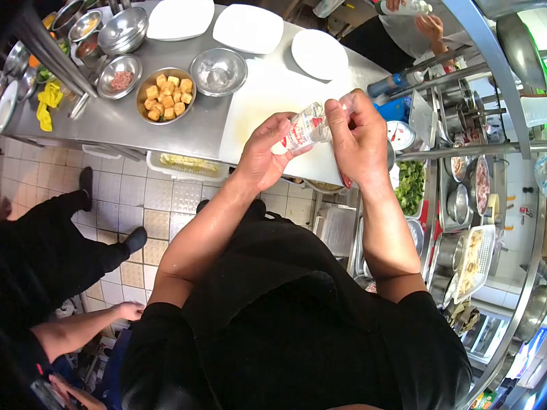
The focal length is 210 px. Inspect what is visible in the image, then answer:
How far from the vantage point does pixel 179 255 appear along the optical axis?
0.34 metres

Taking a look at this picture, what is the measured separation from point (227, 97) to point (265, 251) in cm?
47.3

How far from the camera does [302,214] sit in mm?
1567

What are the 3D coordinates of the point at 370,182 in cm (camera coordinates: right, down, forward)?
(12.7, -2.9, 25.6)

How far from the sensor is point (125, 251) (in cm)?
110.6

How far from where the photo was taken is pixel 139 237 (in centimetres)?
121.2

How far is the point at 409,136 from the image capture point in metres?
0.63

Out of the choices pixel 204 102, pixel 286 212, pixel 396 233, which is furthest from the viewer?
pixel 286 212

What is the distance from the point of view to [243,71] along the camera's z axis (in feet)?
1.70

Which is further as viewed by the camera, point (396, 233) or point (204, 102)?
point (204, 102)

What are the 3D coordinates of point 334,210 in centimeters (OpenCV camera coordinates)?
(38.6, 3.7, 129.7)

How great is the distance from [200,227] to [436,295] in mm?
828

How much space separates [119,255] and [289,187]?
1.31 metres

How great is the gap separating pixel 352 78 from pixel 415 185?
68.9cm

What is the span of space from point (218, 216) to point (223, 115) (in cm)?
34.6

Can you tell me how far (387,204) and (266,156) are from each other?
199 millimetres

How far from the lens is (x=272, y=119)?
337 millimetres

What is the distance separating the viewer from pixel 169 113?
477 mm

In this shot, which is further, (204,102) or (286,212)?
(286,212)

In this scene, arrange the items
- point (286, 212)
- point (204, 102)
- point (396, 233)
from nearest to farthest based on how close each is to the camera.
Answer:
point (396, 233), point (204, 102), point (286, 212)

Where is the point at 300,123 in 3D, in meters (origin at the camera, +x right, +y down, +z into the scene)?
(0.038, -0.117, 0.286)

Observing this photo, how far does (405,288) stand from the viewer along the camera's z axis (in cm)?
29.0
